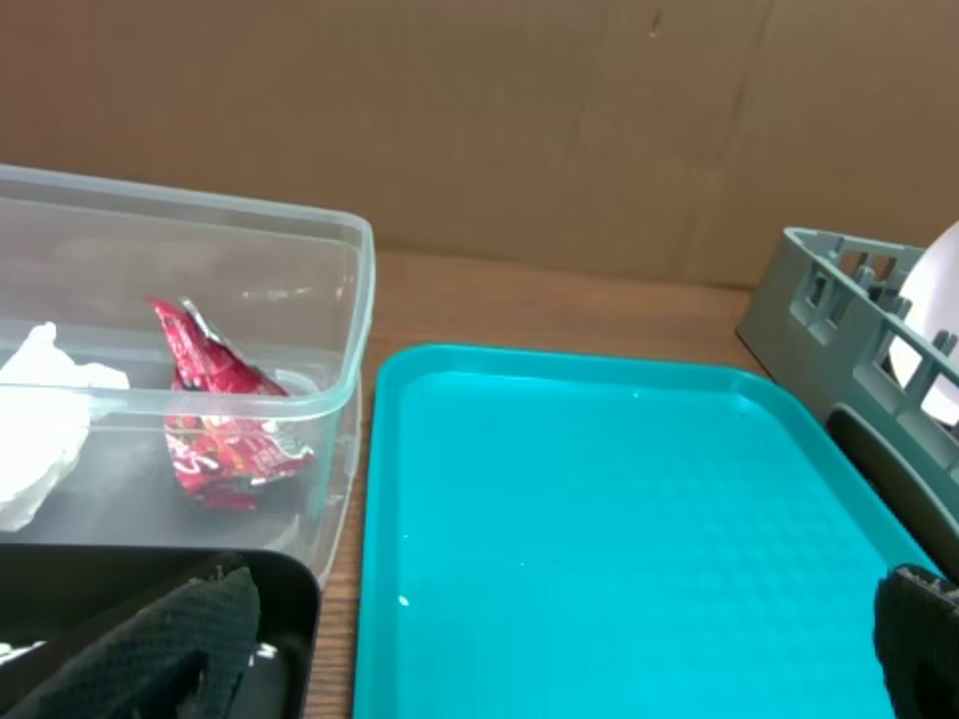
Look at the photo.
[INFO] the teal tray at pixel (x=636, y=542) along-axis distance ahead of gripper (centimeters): 19.4
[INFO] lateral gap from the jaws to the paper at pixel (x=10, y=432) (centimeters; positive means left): 18.2
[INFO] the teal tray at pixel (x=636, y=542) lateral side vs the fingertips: right
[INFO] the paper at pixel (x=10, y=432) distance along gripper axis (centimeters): 10.7
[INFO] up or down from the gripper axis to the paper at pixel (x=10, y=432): down
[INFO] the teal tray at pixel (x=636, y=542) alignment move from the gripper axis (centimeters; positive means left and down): [-3.5, 16.4]
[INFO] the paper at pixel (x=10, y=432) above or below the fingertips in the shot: above
